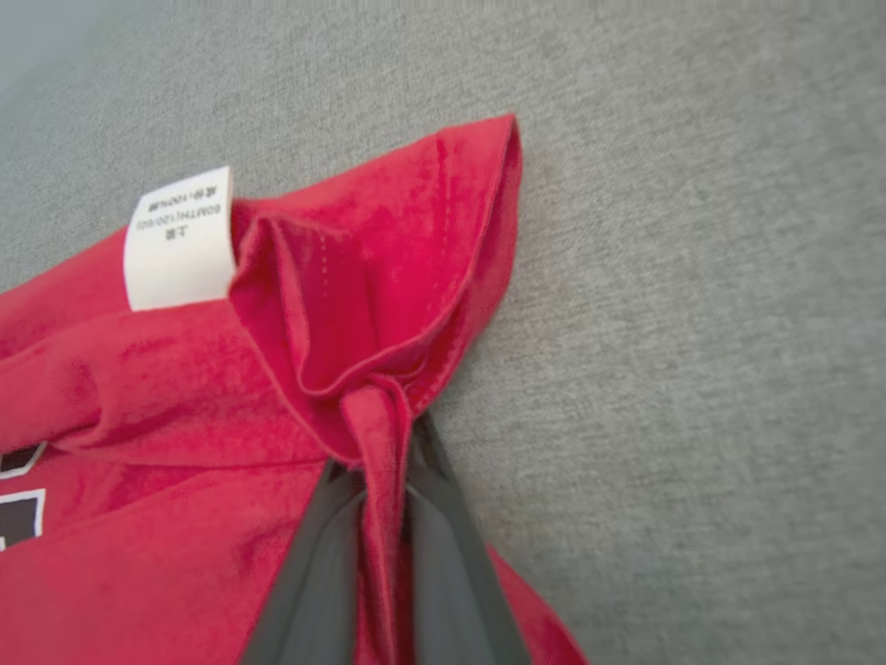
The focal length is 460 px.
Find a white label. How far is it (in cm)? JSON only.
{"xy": [177, 240], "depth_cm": 9.9}
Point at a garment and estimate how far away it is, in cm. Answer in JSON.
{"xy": [66, 389], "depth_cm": 11.2}
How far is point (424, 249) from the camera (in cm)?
9.7
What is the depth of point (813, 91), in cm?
8.3
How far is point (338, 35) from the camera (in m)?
0.144
